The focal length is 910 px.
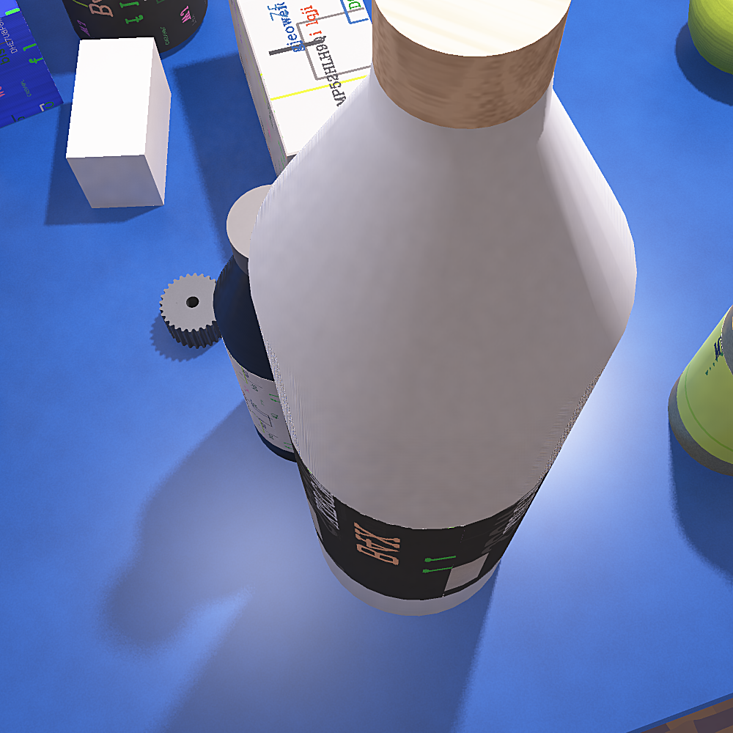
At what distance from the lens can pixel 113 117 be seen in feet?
1.514

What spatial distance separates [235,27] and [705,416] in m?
0.317

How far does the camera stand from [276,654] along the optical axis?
39.5 centimetres

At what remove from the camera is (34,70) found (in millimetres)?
493

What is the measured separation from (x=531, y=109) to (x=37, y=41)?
0.479 m

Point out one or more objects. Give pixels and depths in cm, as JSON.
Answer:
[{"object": "block", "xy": [120, 123], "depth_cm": 46.0}, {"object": "bottle", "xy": [439, 297], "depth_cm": 16.8}]

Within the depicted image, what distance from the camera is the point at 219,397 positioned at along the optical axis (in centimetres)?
44.5

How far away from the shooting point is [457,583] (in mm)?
347

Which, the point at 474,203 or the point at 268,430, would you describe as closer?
the point at 474,203

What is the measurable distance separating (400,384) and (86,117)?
34.3 cm

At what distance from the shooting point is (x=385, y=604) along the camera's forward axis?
38.4cm

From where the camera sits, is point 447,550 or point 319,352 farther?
point 447,550

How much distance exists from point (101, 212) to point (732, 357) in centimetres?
32.6

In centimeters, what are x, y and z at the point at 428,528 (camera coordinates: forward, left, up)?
(25.9, -1.8, -4.6)

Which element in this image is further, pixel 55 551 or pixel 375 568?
pixel 55 551

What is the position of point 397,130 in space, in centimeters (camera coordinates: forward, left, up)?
(15.0, -0.5, 3.9)

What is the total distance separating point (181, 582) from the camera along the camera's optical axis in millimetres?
408

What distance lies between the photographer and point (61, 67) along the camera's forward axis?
0.533 meters
